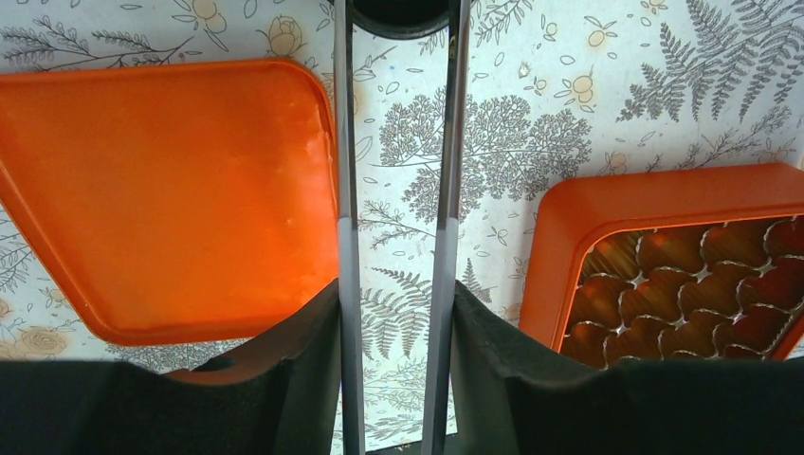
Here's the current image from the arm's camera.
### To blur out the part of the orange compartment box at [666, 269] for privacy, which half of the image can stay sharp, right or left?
left

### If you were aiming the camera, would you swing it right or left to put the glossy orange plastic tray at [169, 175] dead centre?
left

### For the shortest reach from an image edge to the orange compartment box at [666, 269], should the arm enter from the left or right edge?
right

